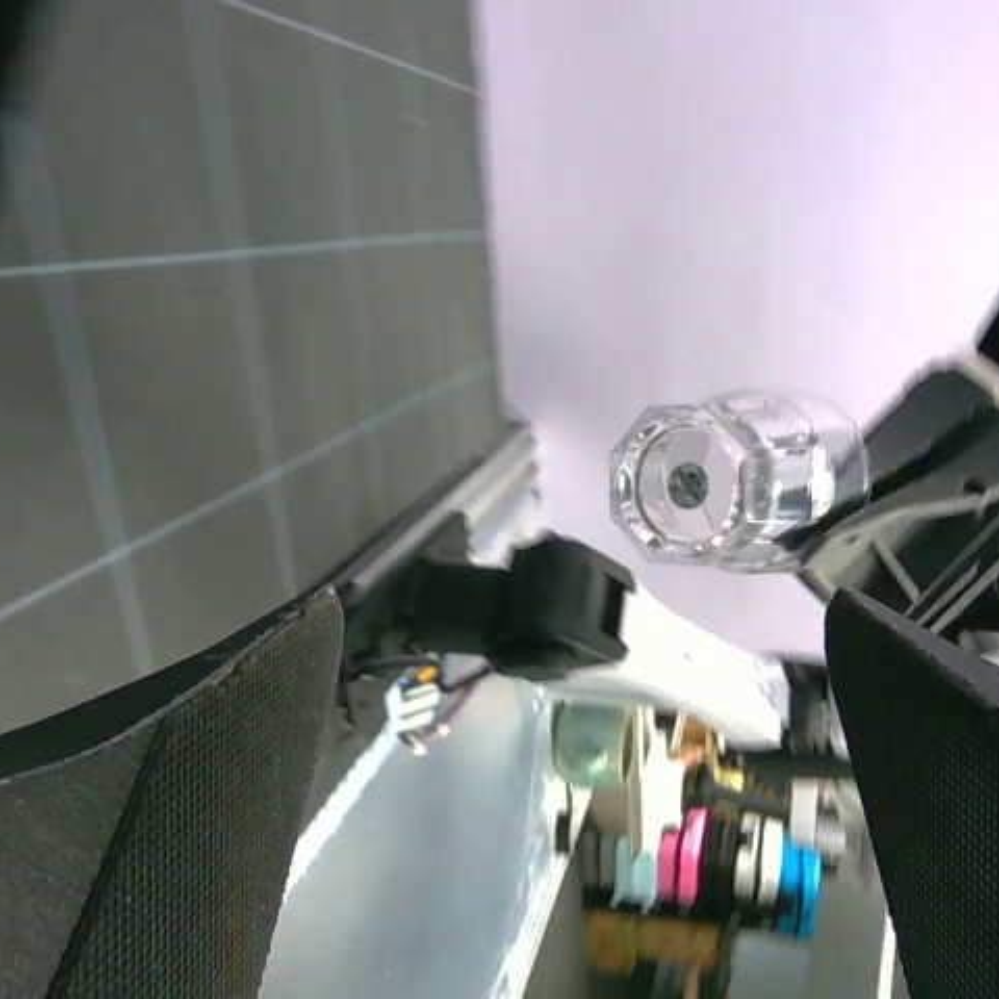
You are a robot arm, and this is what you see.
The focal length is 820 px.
how far r the fingers from the tumbler @ (733, 479)
Tell me briefly.
roughly 8.1 cm
